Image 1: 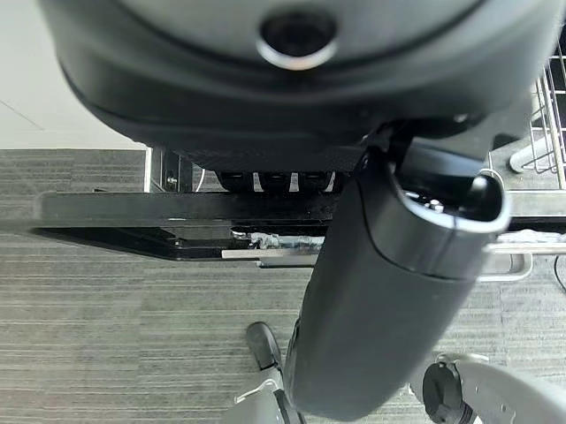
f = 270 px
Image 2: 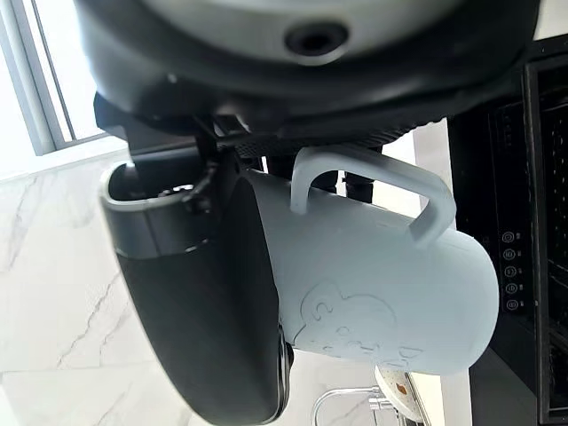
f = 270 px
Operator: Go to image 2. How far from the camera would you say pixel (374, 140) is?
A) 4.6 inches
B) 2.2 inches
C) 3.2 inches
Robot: C
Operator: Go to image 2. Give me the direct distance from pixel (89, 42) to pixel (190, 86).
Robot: 0.6 inches
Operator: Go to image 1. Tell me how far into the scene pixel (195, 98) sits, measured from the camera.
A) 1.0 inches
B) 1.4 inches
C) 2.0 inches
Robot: C
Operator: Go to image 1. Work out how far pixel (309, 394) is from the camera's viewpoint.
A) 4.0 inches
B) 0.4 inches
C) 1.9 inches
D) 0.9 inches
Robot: A
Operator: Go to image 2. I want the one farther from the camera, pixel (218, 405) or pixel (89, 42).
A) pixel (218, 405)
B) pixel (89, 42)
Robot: A
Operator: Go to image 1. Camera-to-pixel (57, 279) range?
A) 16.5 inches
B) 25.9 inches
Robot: B
